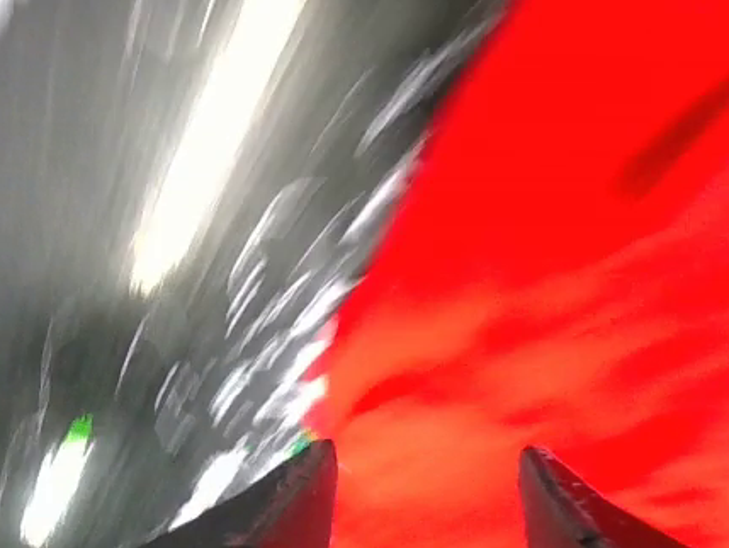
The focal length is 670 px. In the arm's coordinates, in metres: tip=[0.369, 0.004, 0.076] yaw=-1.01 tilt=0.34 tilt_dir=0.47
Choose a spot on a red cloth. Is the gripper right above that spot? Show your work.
Red cloth: at (677, 261)
Spot straight below the gripper: (423, 347)
Offset right in the picture ≈ 0.068 m
Offset up in the picture ≈ 0.029 m
Picture right, in the arm's axes = (cos(yaw), sin(yaw)) = (cos(-1.01), sin(-1.01)) = (0.532, -0.847)
Picture up, in the arm's axes = (-sin(yaw), cos(yaw)) = (0.847, 0.532)
Move = offset right · picture right + offset up · picture up = 0.068 · (0.532, -0.847) + 0.029 · (0.847, 0.532) = (0.061, -0.042) m
Target = tip + move = (0.369, 0.004) + (0.061, -0.042) = (0.430, -0.038) m
Length of the move = √(0.061² + (-0.042)²) = 0.074 m
Lined up (within 0.02 m)? 0.074 ≥ 0.02, so no
